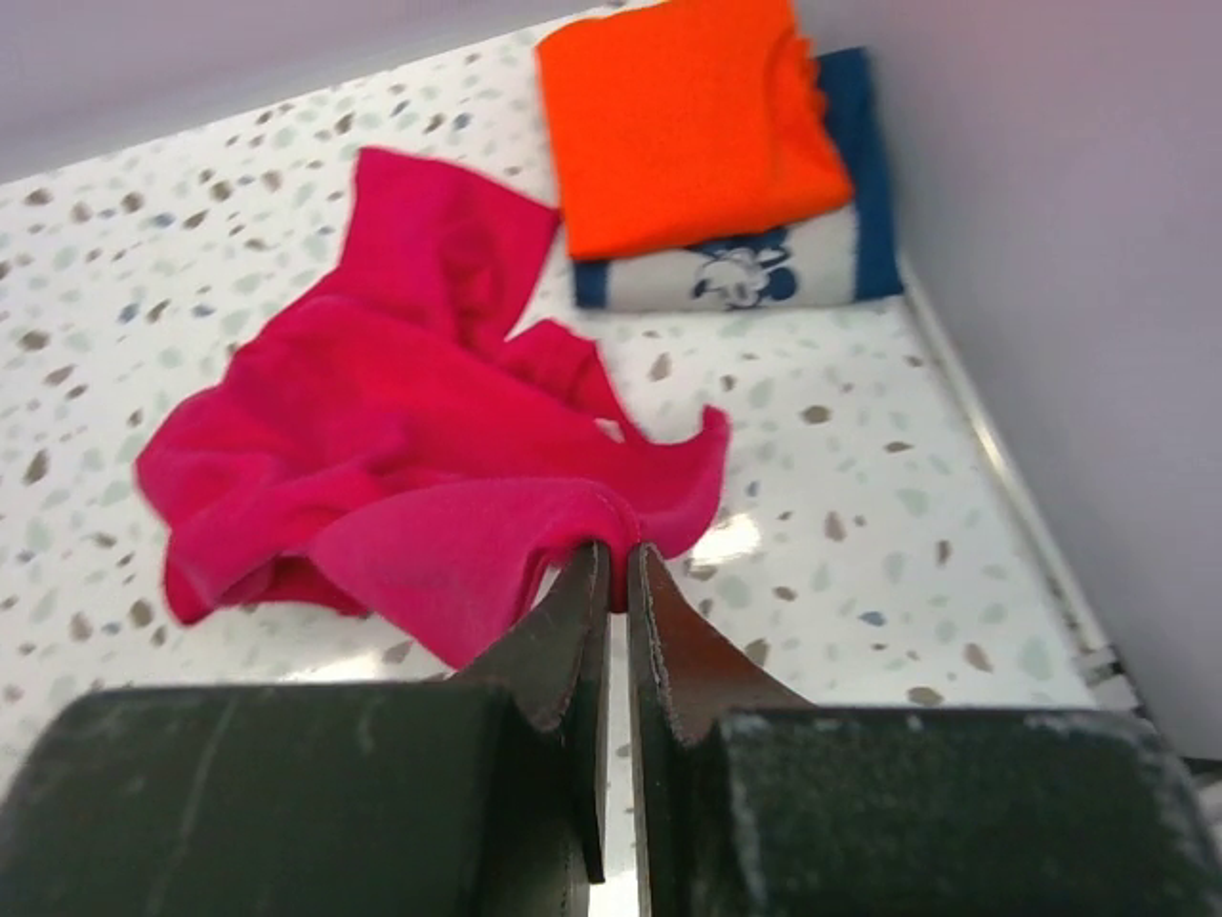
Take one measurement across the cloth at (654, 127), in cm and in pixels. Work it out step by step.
True span: about 18.9 cm
Edges: (553, 147), (819, 96)
Span in the image = sqrt((819 - 553)^2 + (147 - 96)^2) = 271 px
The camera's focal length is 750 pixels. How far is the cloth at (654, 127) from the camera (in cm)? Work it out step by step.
Distance = focal length * true span / span in the image = 750 * 18.9 / 271 = 52.3 cm
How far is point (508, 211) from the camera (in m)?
0.563
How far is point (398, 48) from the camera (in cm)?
62.5
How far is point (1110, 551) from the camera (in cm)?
48.1
